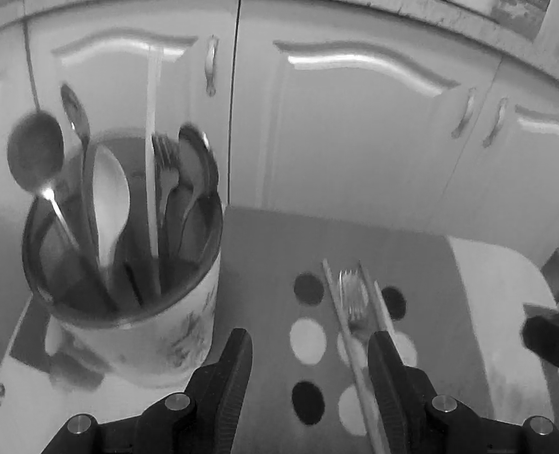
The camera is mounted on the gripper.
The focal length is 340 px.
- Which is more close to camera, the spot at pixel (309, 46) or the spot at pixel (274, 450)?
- It looks like the spot at pixel (274, 450) is nearer.
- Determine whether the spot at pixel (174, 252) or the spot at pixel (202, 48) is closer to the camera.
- Going with the spot at pixel (174, 252).
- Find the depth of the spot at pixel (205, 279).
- About 6.5 in from the camera.
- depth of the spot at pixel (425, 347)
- Estimated at 10.4 in.
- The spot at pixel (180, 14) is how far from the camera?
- About 18.0 in.
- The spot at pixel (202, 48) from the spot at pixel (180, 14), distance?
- Estimated: 2.9 in.
